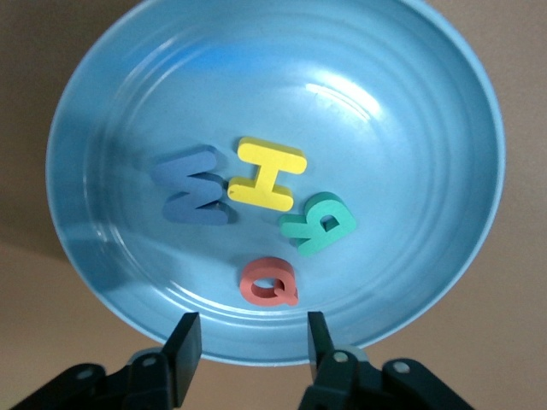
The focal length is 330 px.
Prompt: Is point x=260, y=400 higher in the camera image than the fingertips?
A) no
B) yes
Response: A

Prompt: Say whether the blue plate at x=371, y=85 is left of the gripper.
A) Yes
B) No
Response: B

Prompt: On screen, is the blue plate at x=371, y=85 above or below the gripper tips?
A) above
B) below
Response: A

